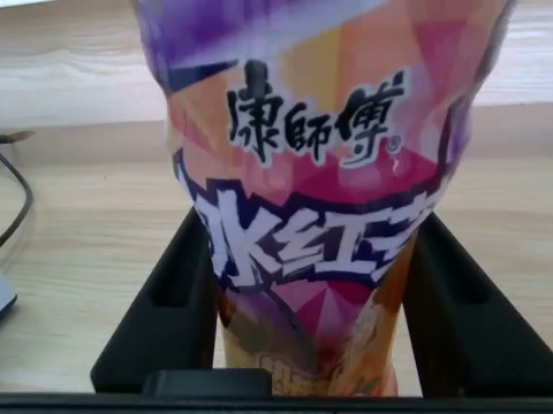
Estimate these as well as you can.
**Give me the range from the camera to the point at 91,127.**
51.2 centimeters

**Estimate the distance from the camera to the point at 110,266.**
24.6 centimeters

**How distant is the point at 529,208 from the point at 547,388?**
21.8 centimeters

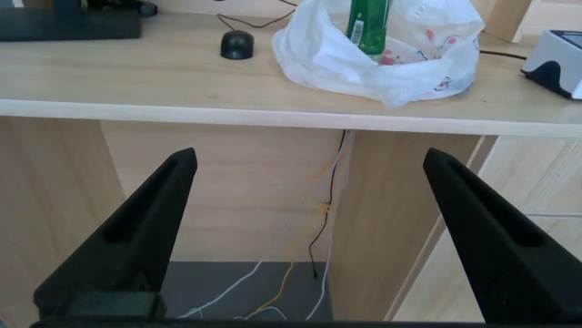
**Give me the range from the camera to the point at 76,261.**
7.2 centimeters

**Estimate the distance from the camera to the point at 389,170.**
60.8 centimeters

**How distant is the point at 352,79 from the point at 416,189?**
28.3 centimeters

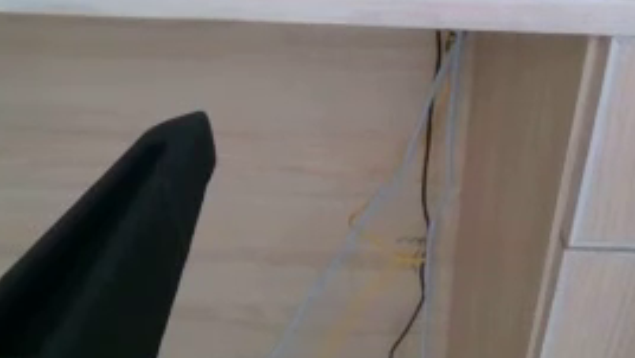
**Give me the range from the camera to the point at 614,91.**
33.3 centimeters

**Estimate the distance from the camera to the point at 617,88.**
33.2 centimeters

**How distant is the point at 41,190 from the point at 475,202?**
56.2 centimeters

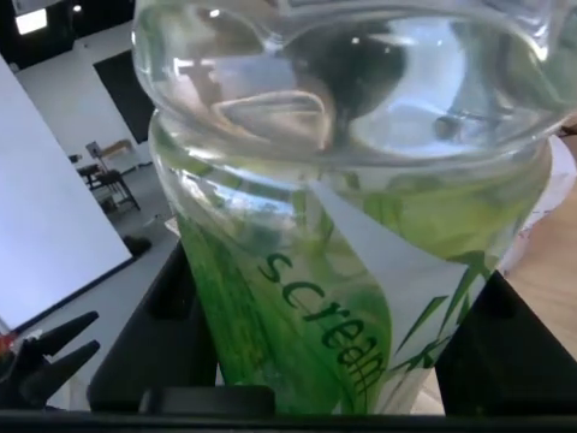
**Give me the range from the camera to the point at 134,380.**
6.6 centimeters

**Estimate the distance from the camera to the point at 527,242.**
36.2 centimeters

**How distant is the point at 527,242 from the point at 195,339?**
37.4 centimeters

